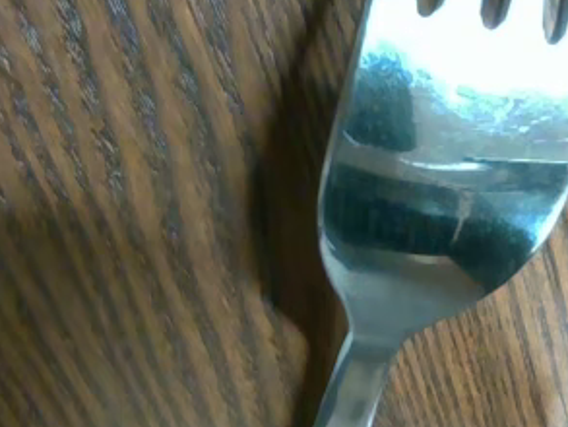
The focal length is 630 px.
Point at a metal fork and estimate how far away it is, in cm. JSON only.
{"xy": [462, 113], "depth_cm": 6.4}
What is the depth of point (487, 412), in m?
0.097
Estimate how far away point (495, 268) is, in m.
0.071
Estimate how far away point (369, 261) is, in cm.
7.1
